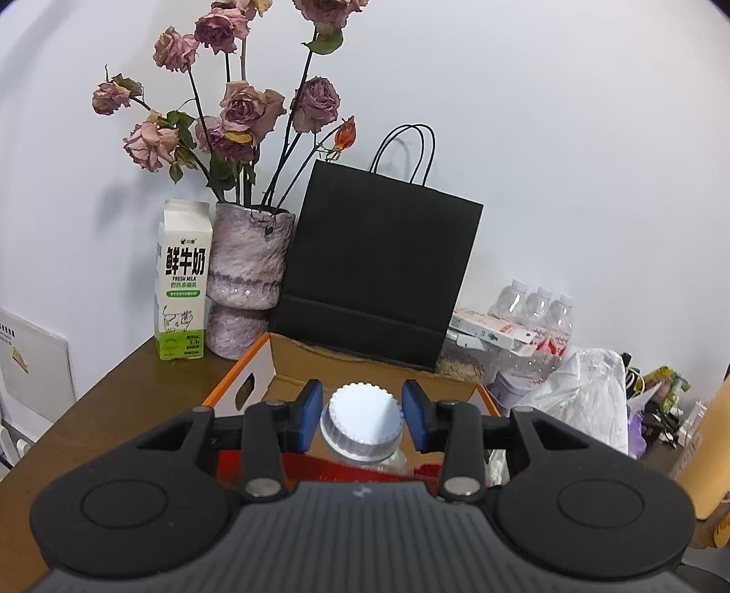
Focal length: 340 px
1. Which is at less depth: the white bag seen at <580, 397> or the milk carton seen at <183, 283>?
The white bag.
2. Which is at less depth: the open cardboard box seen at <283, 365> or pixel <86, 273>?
The open cardboard box seen at <283, 365>.
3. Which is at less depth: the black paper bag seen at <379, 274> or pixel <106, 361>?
The black paper bag seen at <379, 274>.
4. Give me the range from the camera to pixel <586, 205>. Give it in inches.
22.2 in.
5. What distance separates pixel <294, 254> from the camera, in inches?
18.6 in.
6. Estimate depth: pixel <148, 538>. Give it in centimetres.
3.8 cm.
